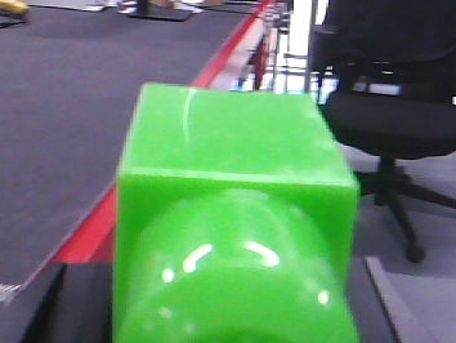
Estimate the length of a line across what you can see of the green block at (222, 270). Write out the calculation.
Physical span ≈ 3.5 cm
Endpoints: (114, 270), (348, 270)
Apparent span = 348 - 114 = 234 px
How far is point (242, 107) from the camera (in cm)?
12.0
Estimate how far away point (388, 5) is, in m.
2.40
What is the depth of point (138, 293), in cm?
8.1
